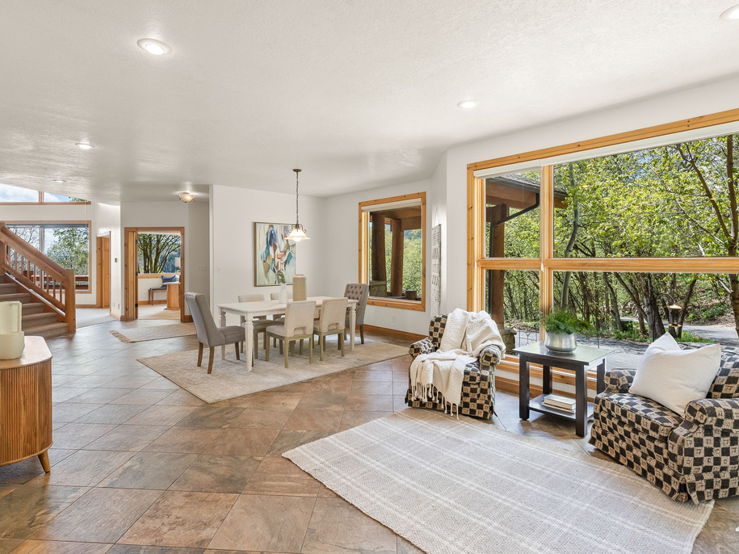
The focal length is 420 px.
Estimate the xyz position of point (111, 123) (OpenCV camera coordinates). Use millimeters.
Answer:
(-2392, -1420, 3781)

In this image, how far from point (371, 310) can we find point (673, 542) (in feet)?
19.8

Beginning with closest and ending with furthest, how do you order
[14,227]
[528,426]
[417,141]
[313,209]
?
[528,426] → [417,141] → [313,209] → [14,227]

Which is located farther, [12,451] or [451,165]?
[451,165]

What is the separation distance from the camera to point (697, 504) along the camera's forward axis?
7.37 ft

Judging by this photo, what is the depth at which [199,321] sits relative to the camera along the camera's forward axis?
4714mm

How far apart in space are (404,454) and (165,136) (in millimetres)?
3783

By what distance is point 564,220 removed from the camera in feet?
13.2

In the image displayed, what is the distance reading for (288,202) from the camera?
788 centimetres

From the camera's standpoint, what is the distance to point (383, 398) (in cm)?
396

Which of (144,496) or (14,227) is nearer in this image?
(144,496)

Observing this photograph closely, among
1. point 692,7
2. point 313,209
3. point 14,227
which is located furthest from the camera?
point 14,227

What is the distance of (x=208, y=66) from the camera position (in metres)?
2.70

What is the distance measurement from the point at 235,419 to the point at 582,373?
2741 mm

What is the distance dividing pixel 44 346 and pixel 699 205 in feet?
16.4

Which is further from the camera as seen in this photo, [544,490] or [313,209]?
[313,209]

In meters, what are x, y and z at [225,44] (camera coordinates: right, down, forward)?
(-0.85, -1.38, 2.43)

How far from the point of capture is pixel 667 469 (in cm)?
236

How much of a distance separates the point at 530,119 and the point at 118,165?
504 cm

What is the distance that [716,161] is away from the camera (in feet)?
10.7

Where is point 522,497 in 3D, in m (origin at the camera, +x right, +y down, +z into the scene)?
(0.84, 1.22, 2.31)

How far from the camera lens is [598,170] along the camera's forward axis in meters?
3.81

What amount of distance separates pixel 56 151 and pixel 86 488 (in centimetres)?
404
